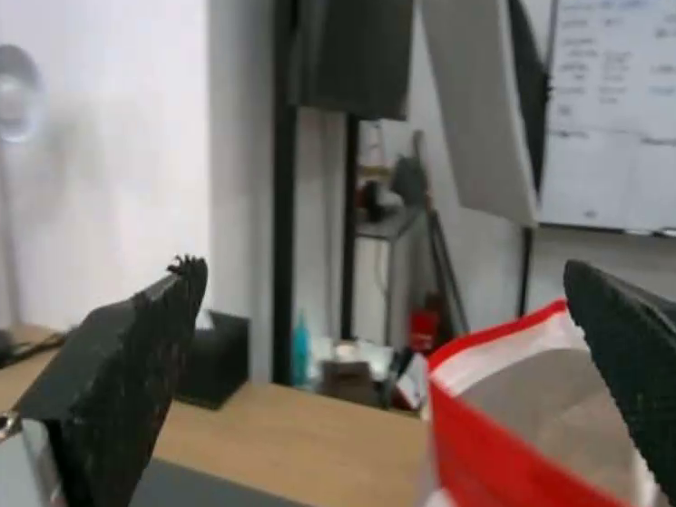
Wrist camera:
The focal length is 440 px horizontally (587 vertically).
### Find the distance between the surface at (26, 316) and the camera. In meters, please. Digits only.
1.08

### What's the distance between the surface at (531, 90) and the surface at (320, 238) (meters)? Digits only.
0.90

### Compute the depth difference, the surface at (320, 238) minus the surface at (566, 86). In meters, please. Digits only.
-1.03

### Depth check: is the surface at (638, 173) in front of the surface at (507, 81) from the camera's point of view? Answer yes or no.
no

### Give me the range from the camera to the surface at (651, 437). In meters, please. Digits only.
0.09

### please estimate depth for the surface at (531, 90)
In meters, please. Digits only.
1.63

